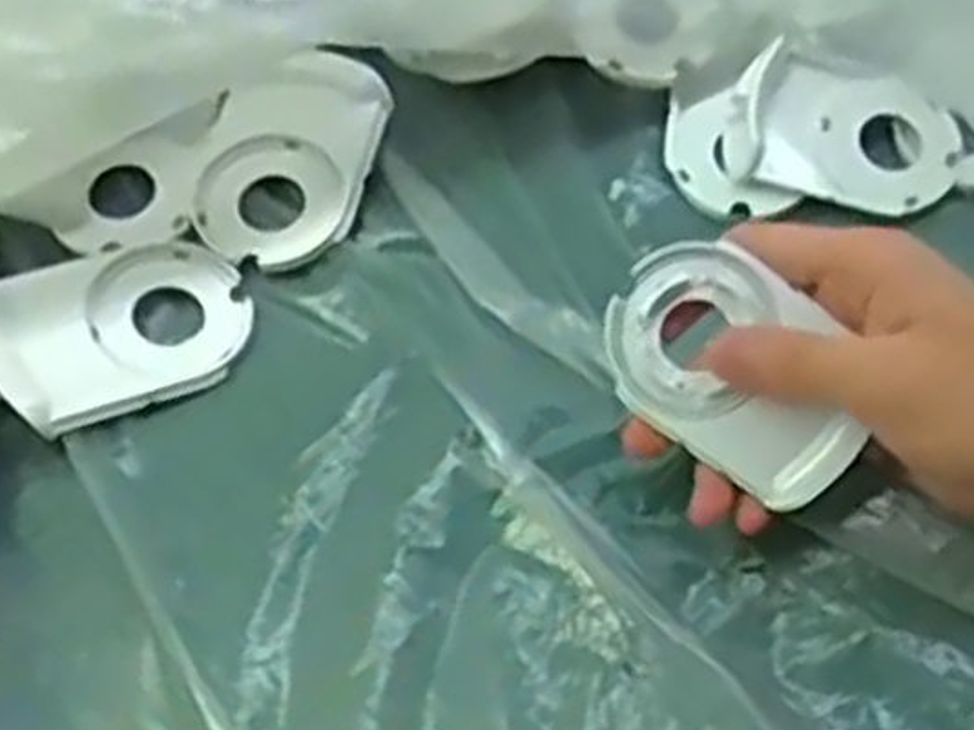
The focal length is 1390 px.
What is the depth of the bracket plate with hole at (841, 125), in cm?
49.7
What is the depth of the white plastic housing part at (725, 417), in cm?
40.9
